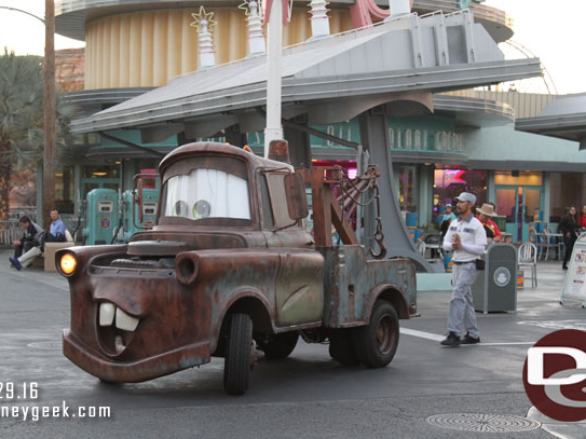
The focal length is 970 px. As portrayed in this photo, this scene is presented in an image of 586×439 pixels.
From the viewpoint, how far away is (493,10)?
1533 inches

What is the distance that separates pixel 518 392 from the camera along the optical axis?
8709 mm

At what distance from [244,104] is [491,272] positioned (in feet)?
21.5

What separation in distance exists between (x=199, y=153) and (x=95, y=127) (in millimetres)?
17301

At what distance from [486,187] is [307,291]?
1215 inches

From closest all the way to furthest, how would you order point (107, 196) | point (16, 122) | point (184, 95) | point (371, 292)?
point (371, 292), point (184, 95), point (107, 196), point (16, 122)

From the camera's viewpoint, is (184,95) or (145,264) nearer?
(145,264)

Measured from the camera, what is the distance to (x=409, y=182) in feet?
120

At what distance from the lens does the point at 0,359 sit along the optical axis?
982 cm

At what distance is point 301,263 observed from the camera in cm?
881

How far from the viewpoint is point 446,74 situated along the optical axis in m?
18.5

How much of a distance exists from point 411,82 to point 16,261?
36.2 feet

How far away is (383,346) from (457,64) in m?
10.0

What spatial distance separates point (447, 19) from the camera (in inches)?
805

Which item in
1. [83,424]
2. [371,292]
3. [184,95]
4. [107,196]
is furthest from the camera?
[107,196]

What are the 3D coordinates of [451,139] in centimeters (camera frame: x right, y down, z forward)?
(597, -300, 3647)

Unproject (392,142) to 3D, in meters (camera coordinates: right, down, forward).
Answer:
(3.55, -2.74, 34.67)

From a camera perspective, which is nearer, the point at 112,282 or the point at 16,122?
the point at 112,282

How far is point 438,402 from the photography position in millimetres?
8127

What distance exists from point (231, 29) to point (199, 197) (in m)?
29.2

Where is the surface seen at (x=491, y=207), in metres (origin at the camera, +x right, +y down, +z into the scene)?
(3.24, -0.19, 15.81)

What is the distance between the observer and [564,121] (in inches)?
1082

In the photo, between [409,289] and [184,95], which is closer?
[409,289]
